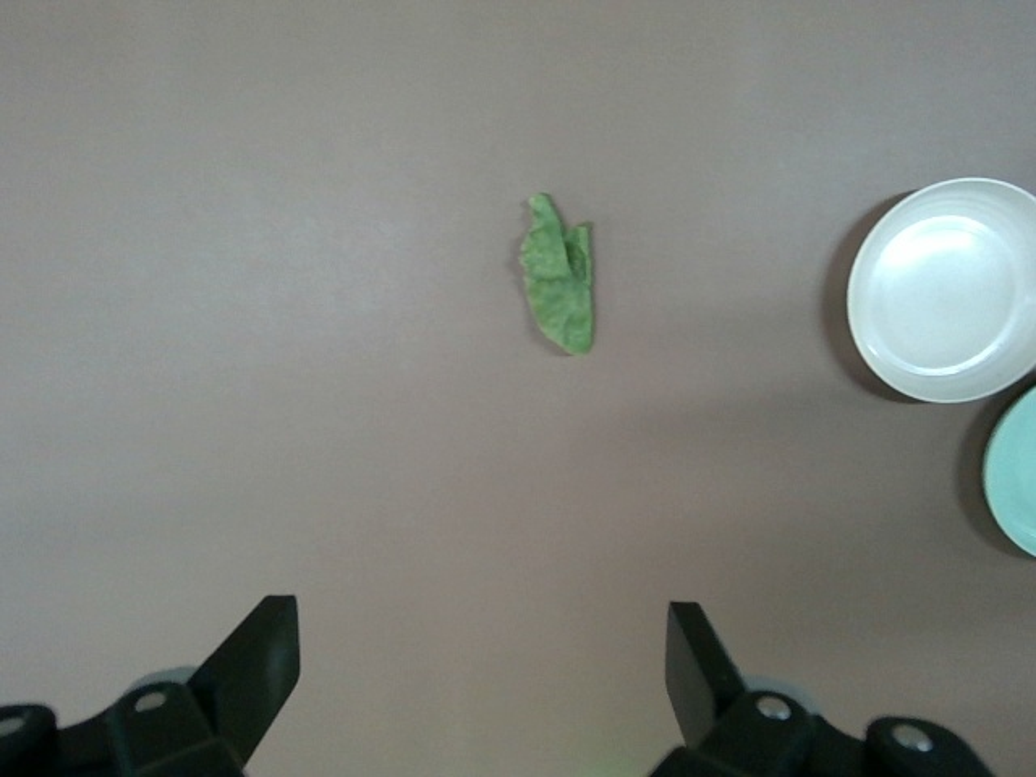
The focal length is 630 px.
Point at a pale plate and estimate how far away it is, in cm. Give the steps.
Position in the image: (944, 271)
Endpoints: (942, 183), (942, 402)
Size in the image = 402 − 183 = 219 px
Physical size ≈ 19.4 cm
Distance = focal length × physical size ÷ size in the image = 630 × 19.4 ÷ 219 = 55.8 cm
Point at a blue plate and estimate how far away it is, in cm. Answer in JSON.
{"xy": [1012, 444], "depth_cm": 58.2}
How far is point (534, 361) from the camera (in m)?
0.593
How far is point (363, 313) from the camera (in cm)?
58.7
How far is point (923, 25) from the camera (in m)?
0.541
